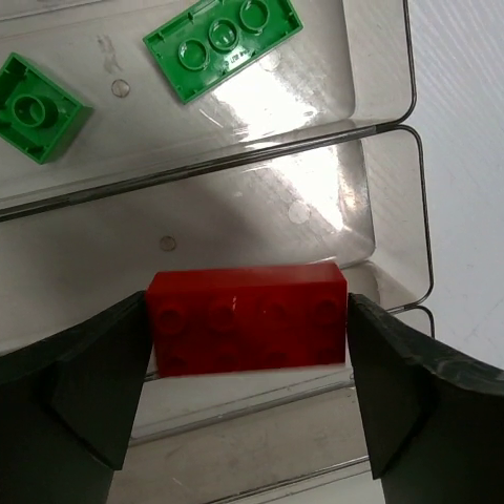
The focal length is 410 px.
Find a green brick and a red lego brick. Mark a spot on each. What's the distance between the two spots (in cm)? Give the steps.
Green brick: pixel (216, 37), depth ≈ 18.3 cm
Red lego brick: pixel (273, 317), depth ≈ 13.6 cm
Offset in the image plane ≈ 12.0 cm
Depth offset = 18.3 - 13.6 = 4.7 cm
Straight-line distance = √(offset in the image plane² + depth offset²) = √(12.0² + 4.7²) = 12.9 cm
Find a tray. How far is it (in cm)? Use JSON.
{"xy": [329, 84], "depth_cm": 20.7}
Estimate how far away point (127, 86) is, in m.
0.193
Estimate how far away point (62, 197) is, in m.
0.150
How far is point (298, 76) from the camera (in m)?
0.203
